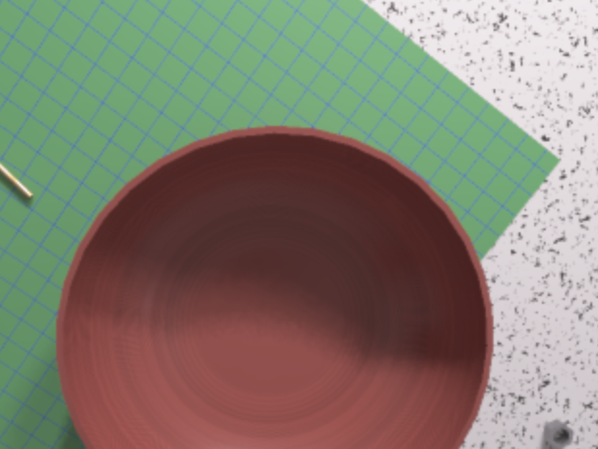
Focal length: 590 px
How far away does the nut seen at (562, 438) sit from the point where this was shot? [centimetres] 32.7
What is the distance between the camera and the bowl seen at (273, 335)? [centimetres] 30.3
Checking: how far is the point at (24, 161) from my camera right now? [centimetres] 28.7
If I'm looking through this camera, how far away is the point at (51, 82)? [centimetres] 28.5
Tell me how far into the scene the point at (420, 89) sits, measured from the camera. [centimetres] 30.5
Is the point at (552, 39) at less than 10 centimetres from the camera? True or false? False.
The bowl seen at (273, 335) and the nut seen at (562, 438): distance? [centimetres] 16.9
